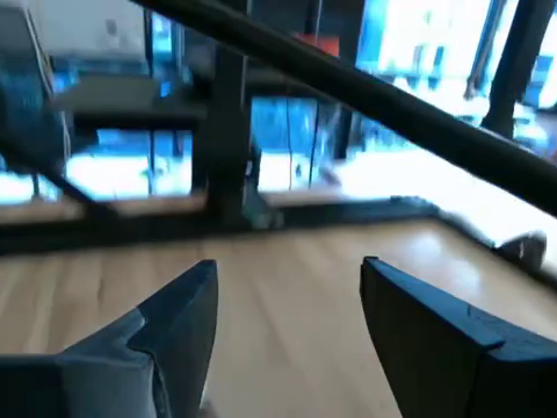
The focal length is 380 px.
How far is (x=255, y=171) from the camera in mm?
508

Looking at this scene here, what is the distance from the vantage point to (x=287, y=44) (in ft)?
0.55

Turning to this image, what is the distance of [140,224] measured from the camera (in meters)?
0.51

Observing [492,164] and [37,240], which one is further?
[37,240]

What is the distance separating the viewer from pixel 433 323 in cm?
7.1

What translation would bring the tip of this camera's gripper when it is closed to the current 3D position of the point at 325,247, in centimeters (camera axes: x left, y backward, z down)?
(-6.3, -43.8, 3.7)

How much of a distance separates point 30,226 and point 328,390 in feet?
1.42

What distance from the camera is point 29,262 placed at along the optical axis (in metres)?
0.44

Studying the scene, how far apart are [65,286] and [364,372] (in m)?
0.33

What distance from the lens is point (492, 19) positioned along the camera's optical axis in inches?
126.40

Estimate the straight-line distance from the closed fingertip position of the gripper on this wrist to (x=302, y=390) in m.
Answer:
0.24

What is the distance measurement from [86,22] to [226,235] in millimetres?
2308

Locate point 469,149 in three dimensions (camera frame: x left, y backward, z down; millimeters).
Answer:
(-80, -162, -25)

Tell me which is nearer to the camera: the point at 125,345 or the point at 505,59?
the point at 125,345

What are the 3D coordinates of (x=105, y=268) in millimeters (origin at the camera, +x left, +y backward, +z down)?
(212, -445, 73)

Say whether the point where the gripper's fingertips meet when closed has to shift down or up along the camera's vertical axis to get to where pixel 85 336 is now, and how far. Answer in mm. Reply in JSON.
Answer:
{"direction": "down", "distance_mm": 102}

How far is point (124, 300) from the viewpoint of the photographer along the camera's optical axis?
0.40 m

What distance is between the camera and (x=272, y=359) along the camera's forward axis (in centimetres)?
34.2

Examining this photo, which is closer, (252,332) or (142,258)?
(252,332)

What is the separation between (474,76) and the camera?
3.36 metres

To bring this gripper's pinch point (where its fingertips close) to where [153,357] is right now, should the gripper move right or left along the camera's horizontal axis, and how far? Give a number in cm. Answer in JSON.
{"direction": "left", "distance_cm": 2.4}

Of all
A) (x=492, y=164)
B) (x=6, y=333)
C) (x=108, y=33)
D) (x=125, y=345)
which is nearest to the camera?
(x=125, y=345)

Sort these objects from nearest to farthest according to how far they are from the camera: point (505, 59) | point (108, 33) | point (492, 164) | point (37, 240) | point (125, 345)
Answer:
point (125, 345) < point (492, 164) < point (37, 240) < point (505, 59) < point (108, 33)

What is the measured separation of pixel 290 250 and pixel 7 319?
33.9 centimetres

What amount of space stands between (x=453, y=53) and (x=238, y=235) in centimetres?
345.6

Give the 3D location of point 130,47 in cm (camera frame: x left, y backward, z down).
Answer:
(92.6, -227.9, -101.1)

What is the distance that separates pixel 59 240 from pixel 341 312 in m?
0.36
